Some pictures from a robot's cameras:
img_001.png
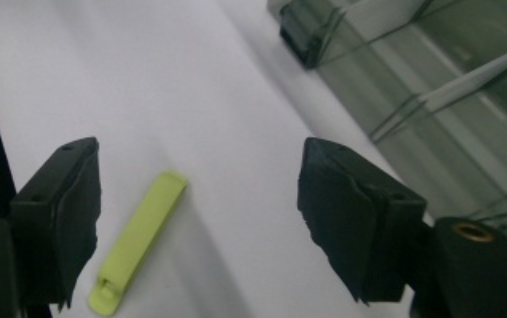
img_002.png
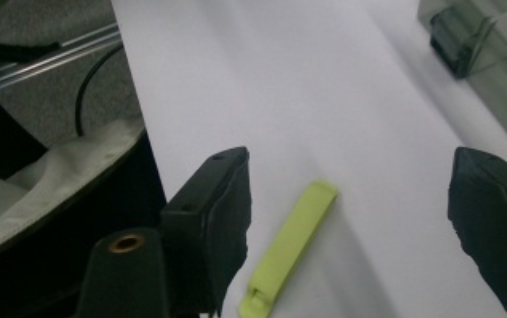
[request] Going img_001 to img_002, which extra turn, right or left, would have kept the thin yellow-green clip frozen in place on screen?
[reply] right
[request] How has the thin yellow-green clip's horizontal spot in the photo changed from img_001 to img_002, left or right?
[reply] right
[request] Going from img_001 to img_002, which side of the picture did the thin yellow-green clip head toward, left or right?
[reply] right
